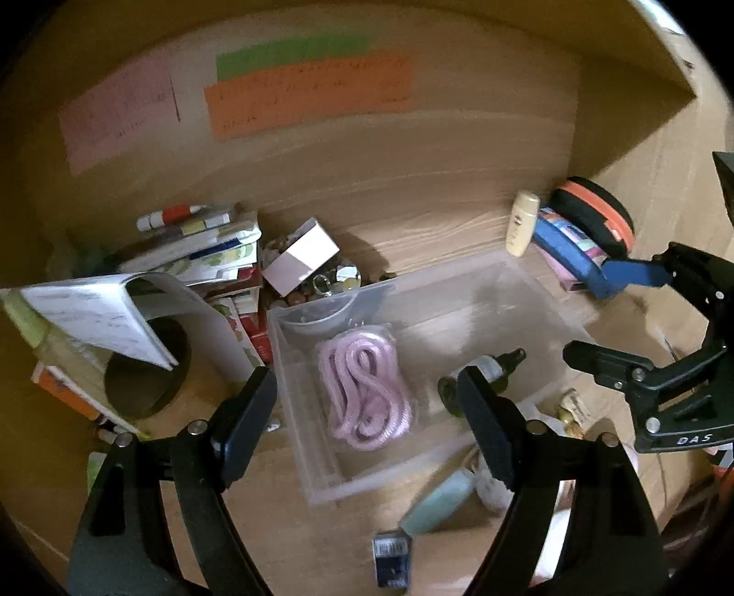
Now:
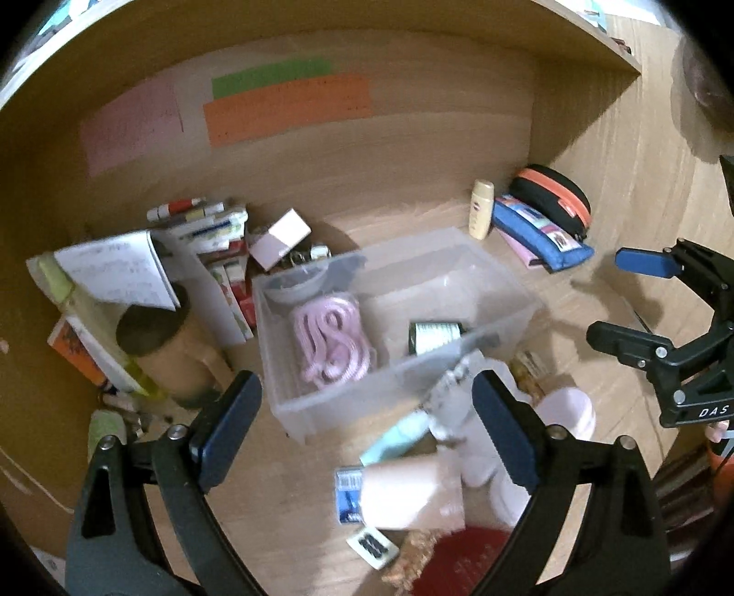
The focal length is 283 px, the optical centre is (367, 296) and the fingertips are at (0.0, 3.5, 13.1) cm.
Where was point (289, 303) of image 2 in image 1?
[311, 334]
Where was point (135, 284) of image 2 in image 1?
[117, 338]
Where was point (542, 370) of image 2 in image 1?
[586, 416]
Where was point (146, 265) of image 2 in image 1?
[125, 321]
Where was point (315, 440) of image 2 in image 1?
[348, 502]
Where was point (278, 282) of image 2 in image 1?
[298, 314]
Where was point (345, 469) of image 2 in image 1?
[383, 536]
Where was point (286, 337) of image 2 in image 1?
[308, 376]
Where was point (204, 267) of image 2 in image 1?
[206, 302]
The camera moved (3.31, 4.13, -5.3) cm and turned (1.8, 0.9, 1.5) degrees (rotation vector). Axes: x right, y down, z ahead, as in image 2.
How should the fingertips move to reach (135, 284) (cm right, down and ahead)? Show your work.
Same point in image 1: (117, 338)
Lens distortion: too large to triangulate
Estimated depth ≈ 16.6 cm
Right of the camera ≈ -18.3 cm
Down from the camera ≈ -0.9 cm
From the fingertips = (right, down, depth) - fingertips = (-18.3, -0.9, 16.6) - (0.0, 3.5, 13.1) = (-18.3, -4.4, 3.5) cm
Between the fingers? no
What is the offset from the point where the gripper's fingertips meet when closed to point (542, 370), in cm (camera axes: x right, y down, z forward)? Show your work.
Same point in image 1: (586, 416)
Lens distortion: too large to triangulate
Estimated depth ≈ 24.9 cm
Right of the camera ≈ 18.4 cm
Down from the camera ≈ 7.8 cm
From the fingertips = (right, down, depth) - fingertips = (18.4, 7.8, 24.9) - (0.0, 3.5, 13.1) = (18.4, 4.3, 11.8) cm
Between the fingers? no
